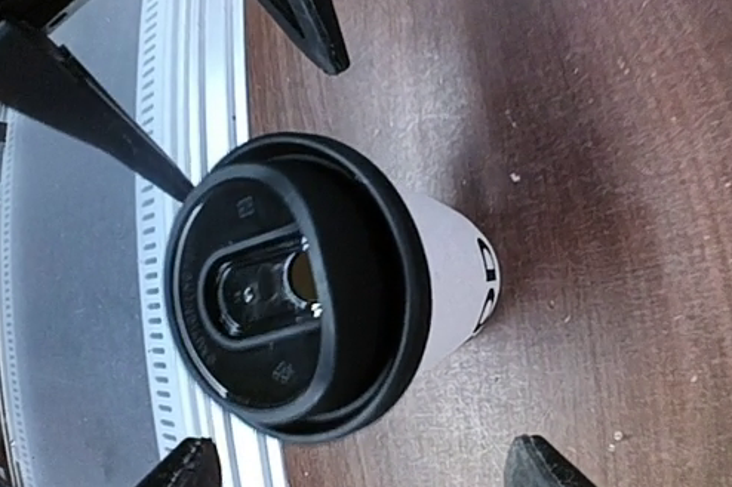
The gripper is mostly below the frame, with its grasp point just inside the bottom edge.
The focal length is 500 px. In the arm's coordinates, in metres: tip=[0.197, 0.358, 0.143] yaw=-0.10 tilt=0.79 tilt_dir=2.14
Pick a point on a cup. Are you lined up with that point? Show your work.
Cup: pixel (322, 284)
Where the gripper would land if lowered vertically: (525, 368)
Gap right in the image ≈ -0.013 m
Gap up in the image ≈ 0.039 m
Image right, in the arm's axes = (cos(yaw), sin(yaw)) = (cos(-0.10), sin(-0.10)) = (0.995, -0.100)
Image up, in the arm's axes = (-sin(yaw), cos(yaw)) = (0.100, 0.995)
Move = gap right × image right + gap up × image up = -0.013 × (0.995, -0.100) + 0.039 × (0.100, 0.995) = (-0.009, 0.040) m
New position = tip + move = (0.197, 0.358) + (-0.009, 0.040) = (0.188, 0.398) m
Distance to move = √((-0.009)² + 0.040²) = 0.041 m
Lined up (within 0.02 m)? 0.041 ≥ 0.02, so no
